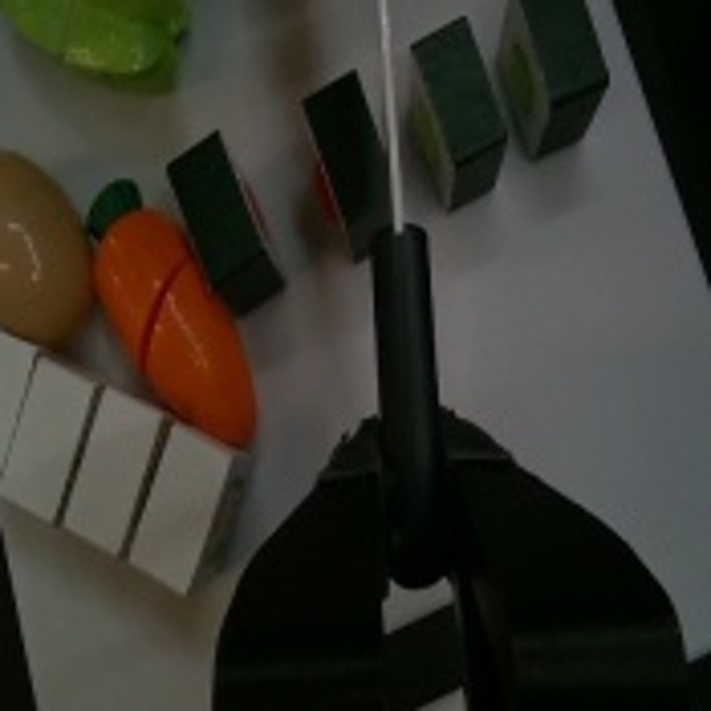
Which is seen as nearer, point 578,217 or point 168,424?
point 168,424

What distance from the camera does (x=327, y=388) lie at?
0.237 metres

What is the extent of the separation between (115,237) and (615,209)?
0.589 ft

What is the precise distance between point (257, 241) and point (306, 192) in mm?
46

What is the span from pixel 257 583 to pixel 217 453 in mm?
121

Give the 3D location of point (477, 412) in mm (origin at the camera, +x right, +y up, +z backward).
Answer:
(45, -16, -232)

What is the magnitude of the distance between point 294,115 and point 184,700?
0.553ft

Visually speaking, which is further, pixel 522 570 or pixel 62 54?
pixel 62 54

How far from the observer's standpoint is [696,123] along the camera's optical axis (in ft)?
0.796

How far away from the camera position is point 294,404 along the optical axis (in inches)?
9.32

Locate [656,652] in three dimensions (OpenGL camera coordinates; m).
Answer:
(0.034, -0.025, -0.069)

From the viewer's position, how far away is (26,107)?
260 millimetres

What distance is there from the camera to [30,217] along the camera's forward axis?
21.5cm

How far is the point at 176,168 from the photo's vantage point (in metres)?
0.212

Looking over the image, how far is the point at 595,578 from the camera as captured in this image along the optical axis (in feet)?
0.250

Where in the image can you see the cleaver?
(392, 103)

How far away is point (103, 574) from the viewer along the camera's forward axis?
0.236m

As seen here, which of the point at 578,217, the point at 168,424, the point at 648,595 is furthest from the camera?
the point at 578,217
